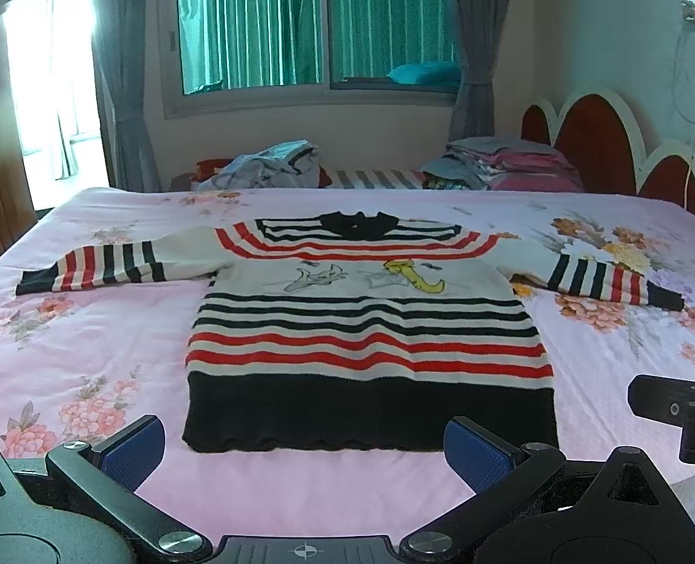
the depth at pixel column 530, row 261?
Answer:
Pixel column 530, row 261 sits about 28.1 in away.
Who is nearer to the camera, the small knitted sweater at pixel column 366, row 322 or pixel column 197, row 7?
Answer:
The nearer one is the small knitted sweater at pixel column 366, row 322.
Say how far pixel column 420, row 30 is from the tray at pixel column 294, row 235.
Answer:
I don't see the tray anywhere in the frame.
